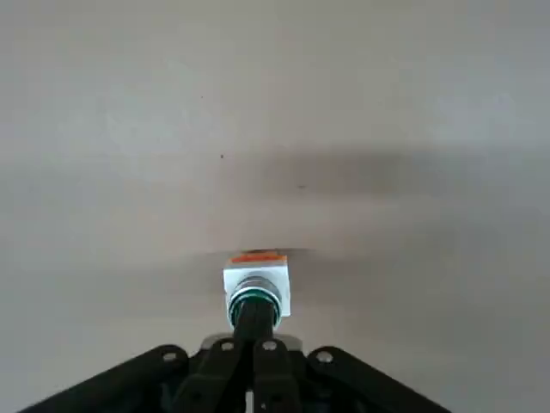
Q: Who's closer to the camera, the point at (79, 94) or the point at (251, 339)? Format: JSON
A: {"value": "point at (251, 339)"}
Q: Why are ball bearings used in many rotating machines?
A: They reduce friction between the moving parts so that they turn smoothly.
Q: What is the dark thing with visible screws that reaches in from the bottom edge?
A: A black gripper
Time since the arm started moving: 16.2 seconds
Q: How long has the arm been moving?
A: 16.2 seconds
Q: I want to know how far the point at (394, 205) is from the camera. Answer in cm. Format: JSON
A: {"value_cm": 22.5}
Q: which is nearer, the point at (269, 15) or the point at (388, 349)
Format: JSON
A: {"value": "point at (269, 15)"}
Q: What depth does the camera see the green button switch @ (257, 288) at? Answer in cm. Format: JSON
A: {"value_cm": 17.7}
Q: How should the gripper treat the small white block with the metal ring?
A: Press gently and straight on
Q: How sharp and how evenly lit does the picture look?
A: The picture is a little soft, with dull light and blurry shadows across the surface.
